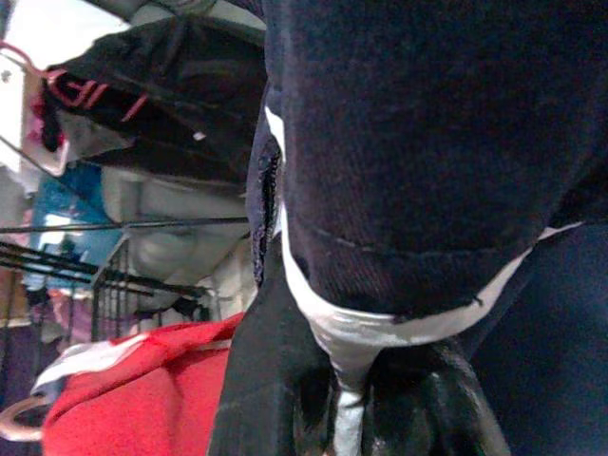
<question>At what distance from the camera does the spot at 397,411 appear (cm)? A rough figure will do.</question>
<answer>6</answer>
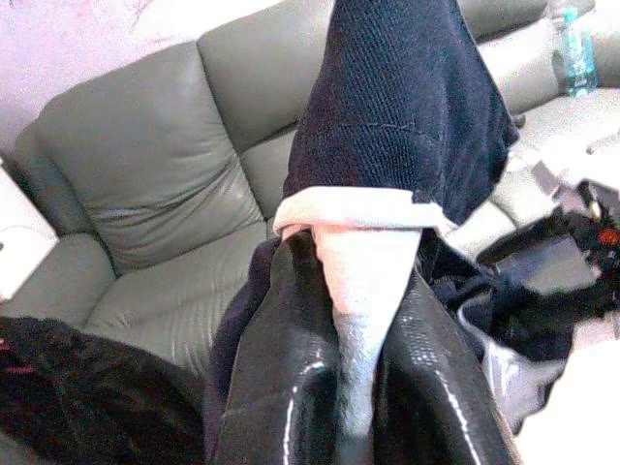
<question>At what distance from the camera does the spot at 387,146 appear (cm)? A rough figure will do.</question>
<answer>7</answer>
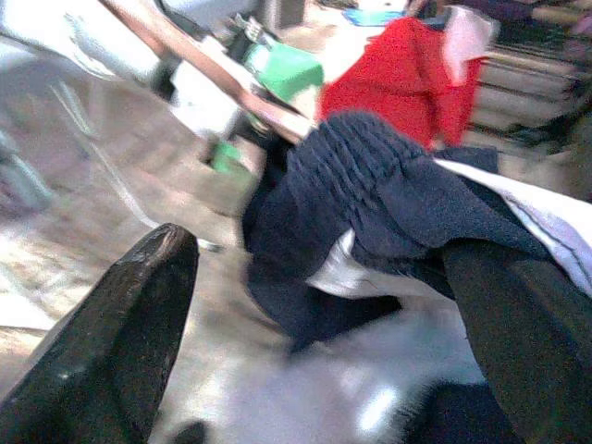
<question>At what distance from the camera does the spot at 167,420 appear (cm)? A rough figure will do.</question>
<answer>77</answer>
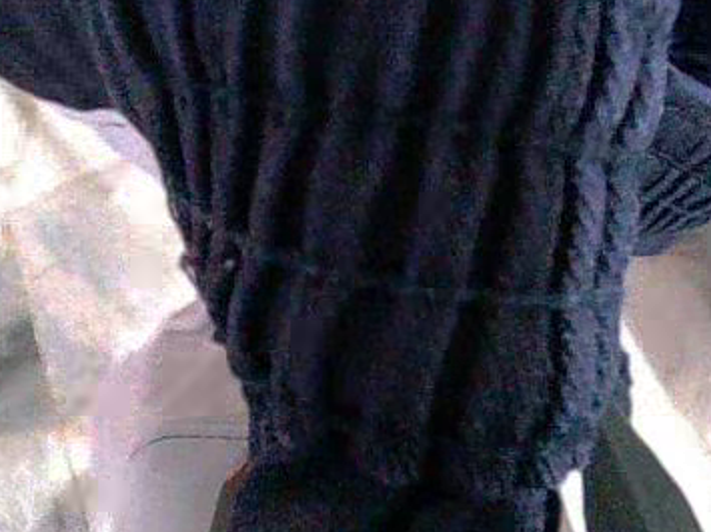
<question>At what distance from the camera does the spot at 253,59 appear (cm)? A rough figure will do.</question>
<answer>6</answer>
